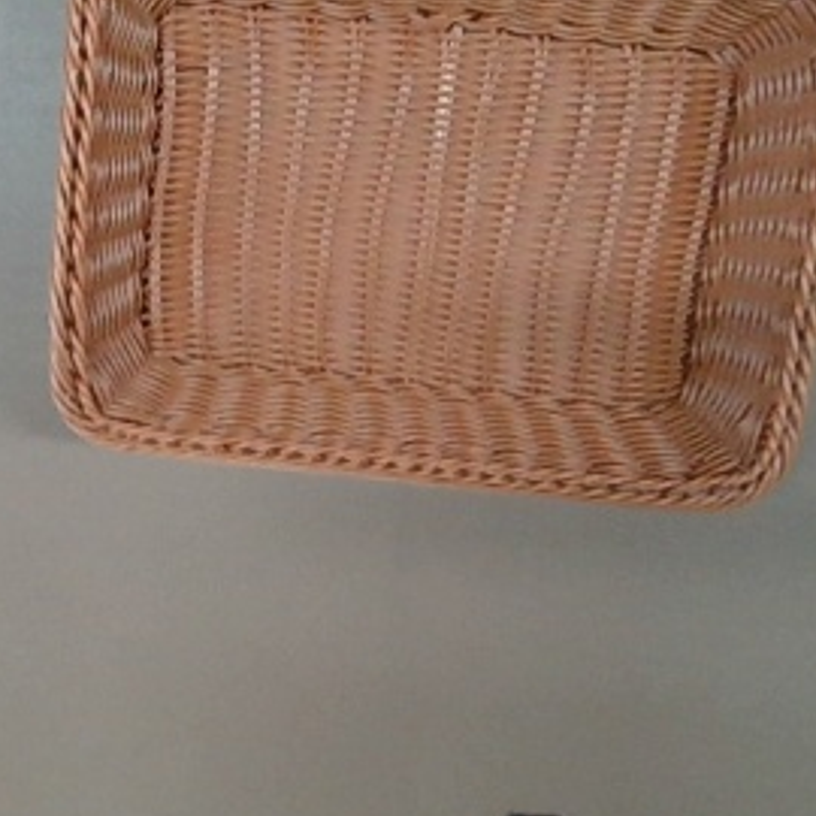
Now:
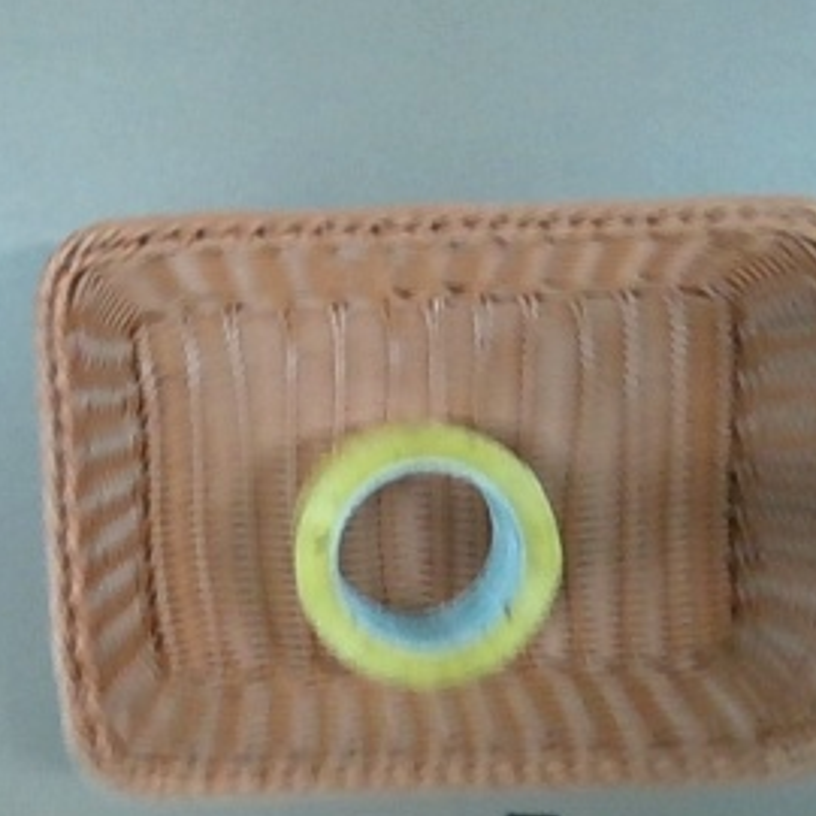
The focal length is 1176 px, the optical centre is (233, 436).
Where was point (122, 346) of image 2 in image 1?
[148, 27]
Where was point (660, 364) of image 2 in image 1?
[656, 122]
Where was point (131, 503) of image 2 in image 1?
[138, 184]
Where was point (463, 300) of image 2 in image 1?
[481, 29]
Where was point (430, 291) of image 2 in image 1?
[451, 15]
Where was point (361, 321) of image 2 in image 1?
[380, 38]
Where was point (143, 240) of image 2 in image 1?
out of view
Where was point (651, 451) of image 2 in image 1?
[633, 207]
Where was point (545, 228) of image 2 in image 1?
out of view
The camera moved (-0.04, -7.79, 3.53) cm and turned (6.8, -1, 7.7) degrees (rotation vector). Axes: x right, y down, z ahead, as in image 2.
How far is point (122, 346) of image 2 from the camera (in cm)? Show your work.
In image 1: (148, 27)
Lens distortion: small
Corrected for the turn = (148, 27) rotated by (-6.8, 1, -7.7) degrees = (128, 191)
Shift in y = 191 - 346 = -155 px
Pixels from centre = 191 - 436 = -245 px
Depth = (focal length * move down - pixels from centre * move ahead) / shift = (1176 * (-7.79) - (-245) * 3.53) / (-155) = (-9161.04 - (-864.85)) / (-155) = -8296.19 / (-155) = 53.5 cm
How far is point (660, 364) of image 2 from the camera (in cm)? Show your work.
In image 1: (656, 122)
Lens distortion: small
Corrected for the turn = (656, 122) rotated by (-6.8, 1, -7.7) degrees = (632, 212)
Shift in y = 212 - 364 = -152 px
Pixels from centre = 212 - 436 = -224 px
Depth = (focal length * move down - pixels from centre * move ahead) / shift = (1176 * (-7.79) - (-224) * 3.53) / (-152) = (-9161.04 - (-790.72)) / (-152) = -8370.32 / (-152) = 55.1 cm
